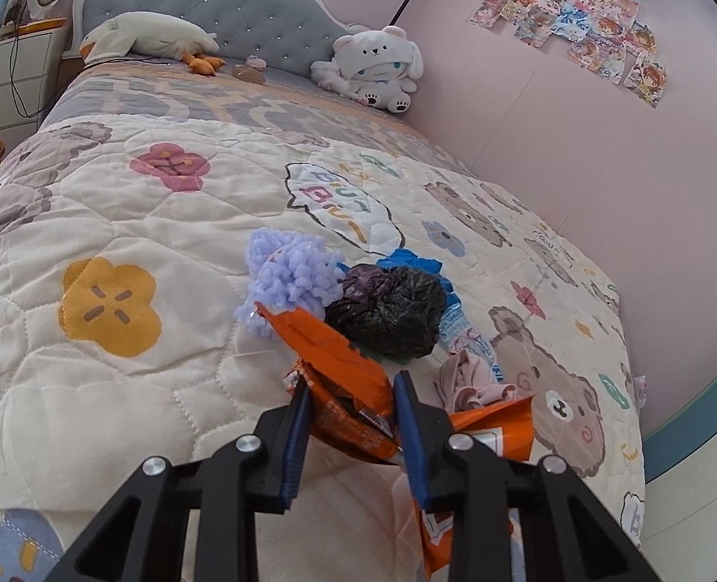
| Euclidean distance the pink cloth at pixel x=466, y=383 to the orange snack wrapper at pixel x=332, y=347 | 11.9 cm. |
| depth difference (the pink cloth at pixel x=466, y=383 farther than the quilted bed at pixel x=111, y=409) | 10.2 cm. |
| sensor-to-black crumpled bag at pixel x=389, y=311 distance | 18.9 cm. |
| the point at x=236, y=357 to the quilted bed at pixel x=111, y=409 straight line | 7.4 cm. |
| the black crumpled bag at pixel x=389, y=311 to the point at x=614, y=341 dist | 80.8 cm. |
